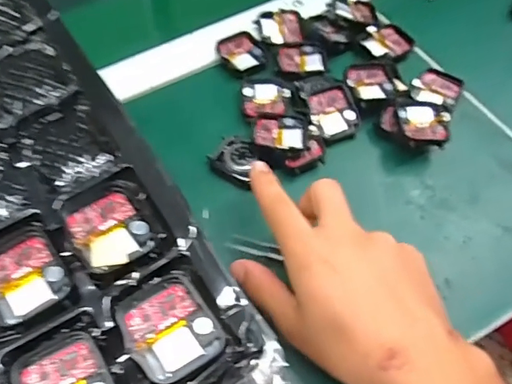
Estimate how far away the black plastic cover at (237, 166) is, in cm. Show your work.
Edges: (208, 156), (250, 171)
True size ≈ 3.5 cm
Size in pixels = √((250 - 208)² + (171 - 156)²) = 45 px
Focal length ≈ 480 px
Depth = focal length · true size / size in pixels = 480 · 3.5 / 45 = 37.3 cm
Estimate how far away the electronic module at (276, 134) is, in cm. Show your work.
Edges: (252, 135), (307, 135)
True size ≈ 4.2 cm
Size in pixels = 307 - 252 = 55 px
Depth = focal length · true size / size in pixels = 480 · 4.2 / 55 = 36.7 cm
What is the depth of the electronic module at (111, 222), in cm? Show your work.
Edges: (76, 254), (148, 207)
True size ≈ 4.1 cm
Size in pixels = √((148 - 76)² + (254 - 207)²) = 86 px
Depth = focal length · true size / size in pixels = 480 · 4.1 / 86 = 22.9 cm
